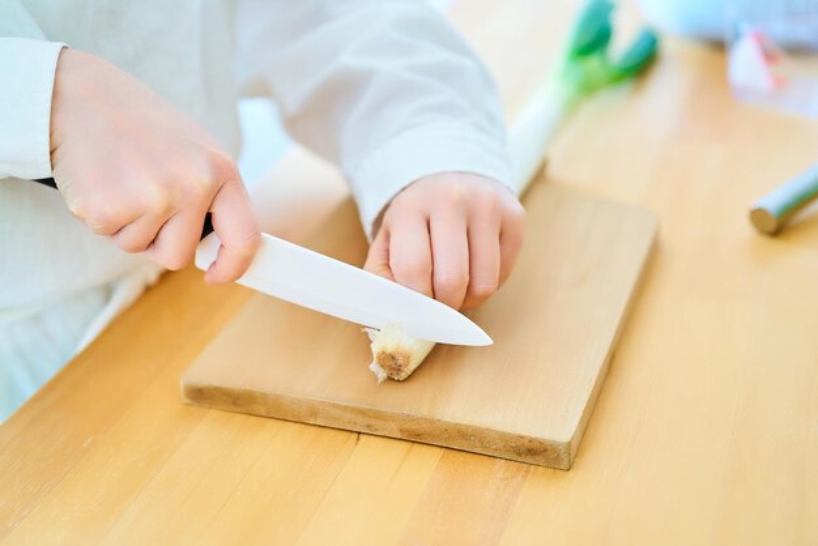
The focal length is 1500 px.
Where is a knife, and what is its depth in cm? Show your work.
Location: (341, 291)
Edges: (39, 182), (490, 342)
Size in pixels = √((490 − 39)² + (342 − 182)²) = 479 px
Real size ≈ 26.0 cm
Distance from the camera = focal length × real size / size in pixels = 1500 × 26.0 / 479 = 81.4 cm
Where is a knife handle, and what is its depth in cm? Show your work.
Location: (204, 227)
Edges: (34, 180), (212, 229)
Size in pixels = √((212 − 34)² + (229 − 180)²) = 185 px
Real size ≈ 9.9 cm
Distance from the camera = focal length × real size / size in pixels = 1500 × 9.9 / 185 = 80.3 cm
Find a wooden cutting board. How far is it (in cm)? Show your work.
Location: (452, 380)
Edges: (186, 400), (633, 298)
Size in pixels = √((633 − 186)² + (400 − 298)²) = 458 px
Real size ≈ 25.9 cm
Distance from the camera = focal length × real size / size in pixels = 1500 × 25.9 / 458 = 84.8 cm
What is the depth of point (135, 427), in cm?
84.4
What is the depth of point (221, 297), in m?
0.950
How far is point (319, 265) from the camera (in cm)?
81.0
